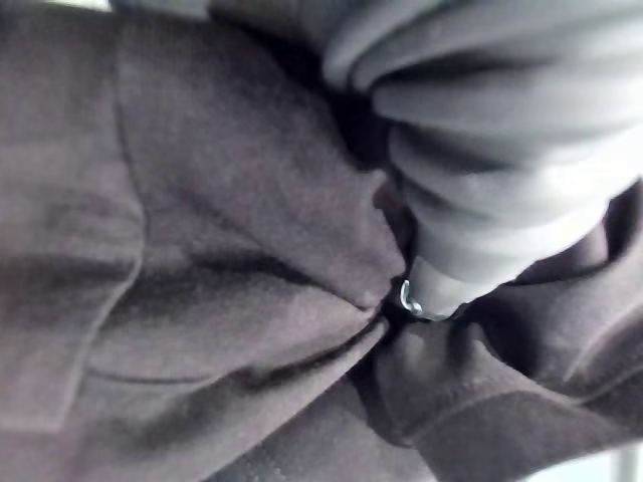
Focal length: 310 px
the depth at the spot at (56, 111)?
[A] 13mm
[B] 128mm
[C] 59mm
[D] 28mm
[C] 59mm
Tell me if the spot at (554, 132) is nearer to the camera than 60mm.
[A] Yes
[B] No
[A] Yes
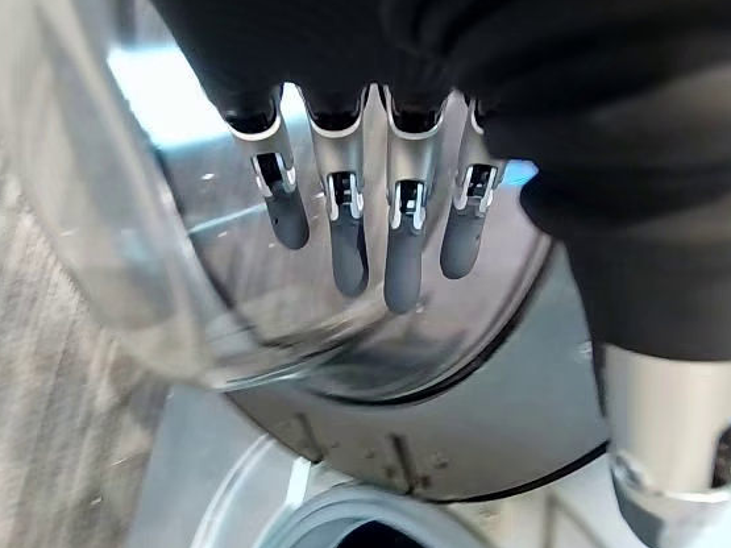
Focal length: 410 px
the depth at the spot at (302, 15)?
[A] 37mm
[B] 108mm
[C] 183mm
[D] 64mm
[D] 64mm
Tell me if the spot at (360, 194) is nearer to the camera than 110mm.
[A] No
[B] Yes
[A] No
